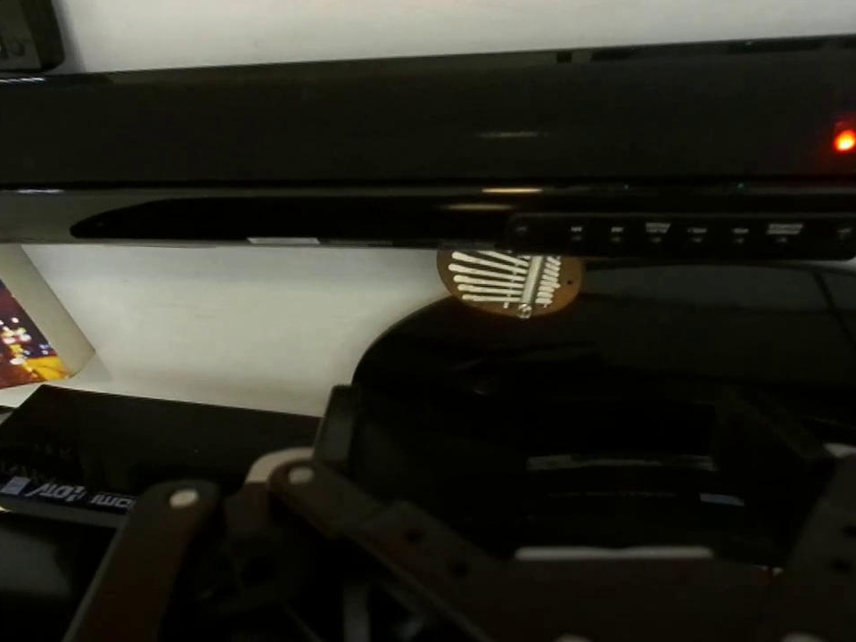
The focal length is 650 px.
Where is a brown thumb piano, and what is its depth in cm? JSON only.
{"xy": [513, 283], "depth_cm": 31.2}
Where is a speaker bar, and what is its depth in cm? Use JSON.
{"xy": [344, 133], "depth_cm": 24.4}
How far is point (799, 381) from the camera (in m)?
0.329
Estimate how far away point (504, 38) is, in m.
0.272
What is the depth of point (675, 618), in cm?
8.4
